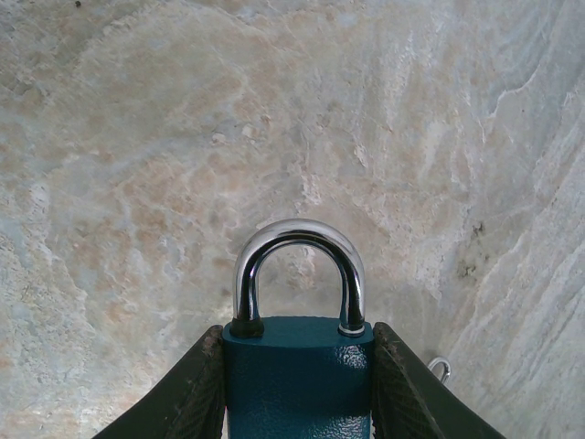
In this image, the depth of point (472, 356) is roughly 11.3 inches.
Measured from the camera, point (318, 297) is 8.8 inches away.
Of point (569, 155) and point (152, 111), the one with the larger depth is point (569, 155).
